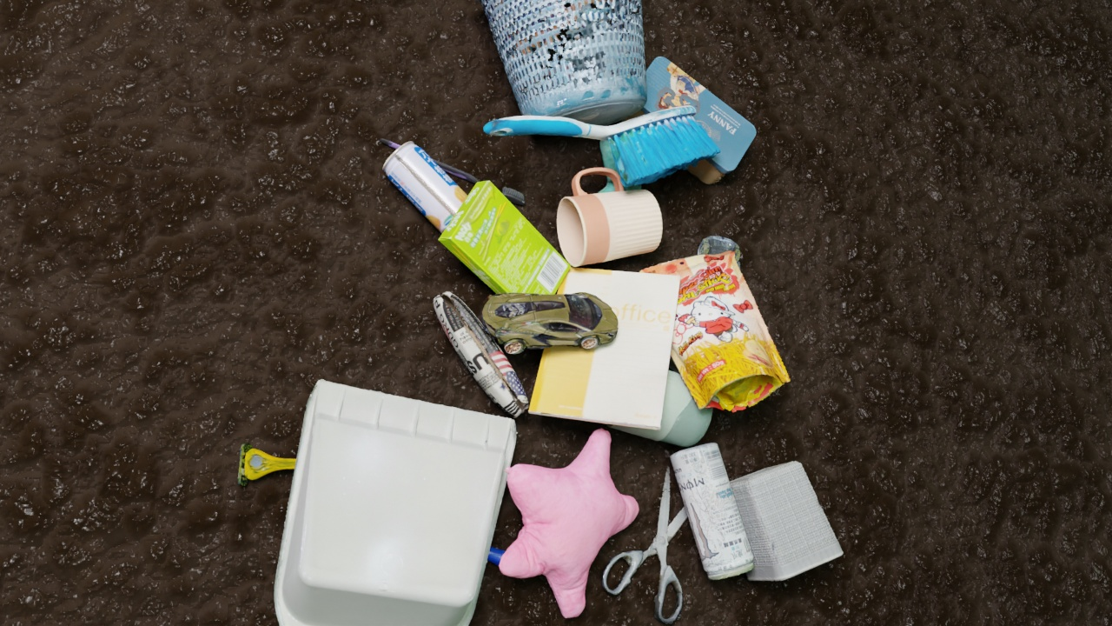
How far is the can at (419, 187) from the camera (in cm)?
93.0
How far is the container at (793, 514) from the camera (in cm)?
92.9
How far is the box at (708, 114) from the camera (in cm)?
105.2
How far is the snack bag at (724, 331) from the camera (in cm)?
93.5
